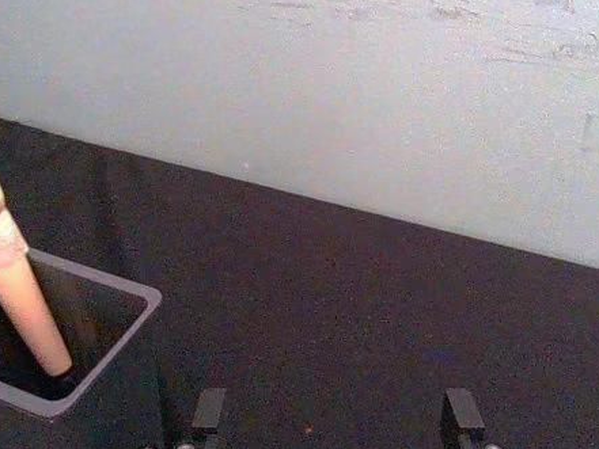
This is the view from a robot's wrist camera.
Q1. Please compute the straight-line distance between the point at (x=152, y=162) and the handle seen at (x=8, y=278).
A1. That's roughly 325 mm.

Q2. What's the range from the camera to the handle seen at (x=8, y=278)?
A2. Approximately 174 mm.

Q3. What's the depth to the point at (x=152, y=162)?
A3. 488 mm.

Q4. what's the gap in depth from the point at (x=478, y=189) to the point at (x=49, y=59)
A4. My estimate is 70 mm.

Q5. Between the point at (x=230, y=113) and the point at (x=520, y=335), which is at greater depth?
A5. I think the point at (x=230, y=113).

Q6. the camera and the point at (x=558, y=299) more than 200 mm apart? Return a boolean.
A6. true

Q7. From the camera, how far is the point at (x=237, y=208)?
A7. Around 435 mm.

